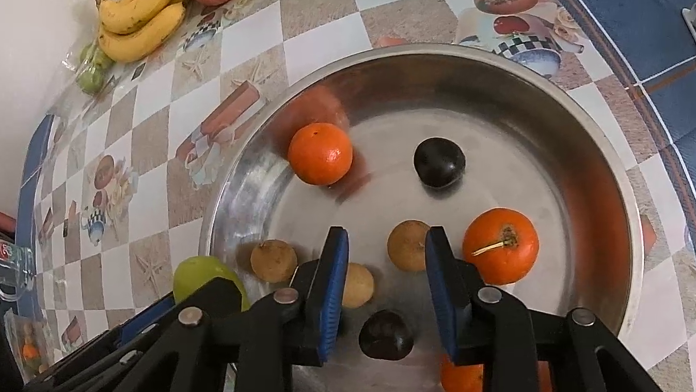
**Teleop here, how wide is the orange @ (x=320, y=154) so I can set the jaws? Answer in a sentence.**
The orange @ (x=320, y=154) measures 3.6 centimeters across.

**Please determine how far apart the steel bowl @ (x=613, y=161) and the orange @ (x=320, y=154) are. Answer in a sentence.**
As the crow flies, the steel bowl @ (x=613, y=161) to the orange @ (x=320, y=154) is 15.0 centimeters.

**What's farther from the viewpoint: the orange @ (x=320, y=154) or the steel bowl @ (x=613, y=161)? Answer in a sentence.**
From the camera's viewpoint, the farther of the orange @ (x=320, y=154) and the steel bowl @ (x=613, y=161) is the orange.

